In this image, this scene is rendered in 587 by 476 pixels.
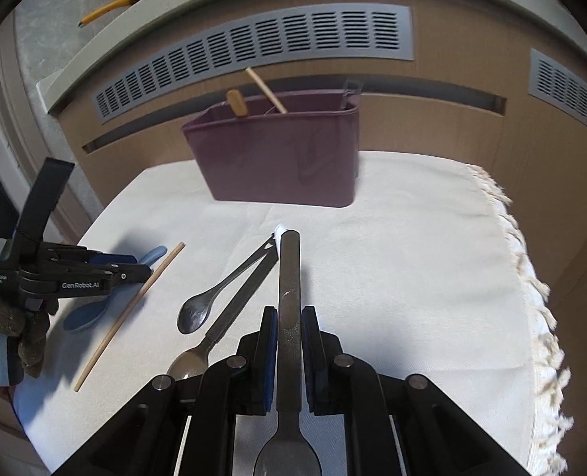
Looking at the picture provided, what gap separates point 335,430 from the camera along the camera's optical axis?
0.368ft

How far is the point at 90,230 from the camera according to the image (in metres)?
0.317

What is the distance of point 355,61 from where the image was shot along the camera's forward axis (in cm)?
24.8

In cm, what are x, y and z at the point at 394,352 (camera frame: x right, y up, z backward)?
(6.8, -7.6, -14.2)

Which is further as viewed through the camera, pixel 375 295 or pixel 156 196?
pixel 156 196

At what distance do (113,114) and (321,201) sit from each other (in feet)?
1.532

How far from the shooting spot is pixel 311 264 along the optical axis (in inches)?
8.16

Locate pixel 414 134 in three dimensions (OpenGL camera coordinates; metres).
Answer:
(0.173, 0.150, -0.299)

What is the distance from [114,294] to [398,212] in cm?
31.8

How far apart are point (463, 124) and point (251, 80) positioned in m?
0.308

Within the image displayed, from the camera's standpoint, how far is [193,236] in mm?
258

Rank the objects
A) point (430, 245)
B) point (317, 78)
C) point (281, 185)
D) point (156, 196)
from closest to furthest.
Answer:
point (430, 245) → point (281, 185) → point (317, 78) → point (156, 196)

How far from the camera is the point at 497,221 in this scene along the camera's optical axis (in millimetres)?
201

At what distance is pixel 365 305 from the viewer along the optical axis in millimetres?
171

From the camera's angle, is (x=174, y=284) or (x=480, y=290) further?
(x=174, y=284)

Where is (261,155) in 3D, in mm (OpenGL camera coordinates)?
(-31, 82, -231)

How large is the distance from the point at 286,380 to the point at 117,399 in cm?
17.0

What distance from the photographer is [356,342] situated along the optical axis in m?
0.152

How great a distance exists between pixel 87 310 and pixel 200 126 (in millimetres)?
236

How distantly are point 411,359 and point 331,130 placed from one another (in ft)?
0.614

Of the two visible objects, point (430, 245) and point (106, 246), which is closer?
point (430, 245)

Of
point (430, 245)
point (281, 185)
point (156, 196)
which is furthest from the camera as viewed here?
point (156, 196)

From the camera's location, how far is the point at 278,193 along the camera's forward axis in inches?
10.34
